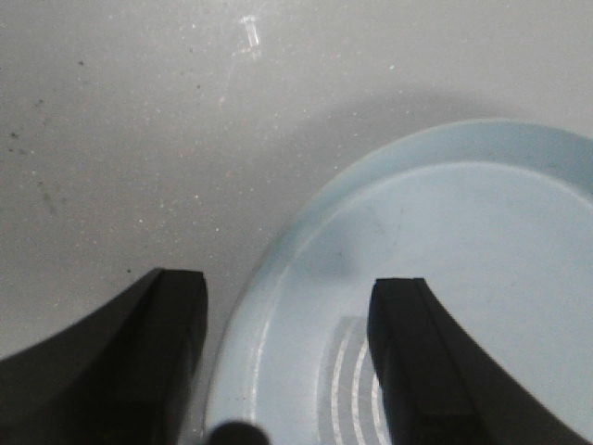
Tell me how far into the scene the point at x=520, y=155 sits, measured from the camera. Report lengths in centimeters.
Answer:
It's 16.5 cm away.
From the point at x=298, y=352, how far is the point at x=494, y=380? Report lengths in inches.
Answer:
About 3.2 in apart.
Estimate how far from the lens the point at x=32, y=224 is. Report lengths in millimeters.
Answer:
Close to 139 mm.
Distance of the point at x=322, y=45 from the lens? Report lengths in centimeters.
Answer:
Its depth is about 15.5 cm.
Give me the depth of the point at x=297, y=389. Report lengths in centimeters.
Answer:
The camera is 14.9 cm from the point at x=297, y=389.
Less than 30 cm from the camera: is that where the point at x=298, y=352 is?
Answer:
Yes.
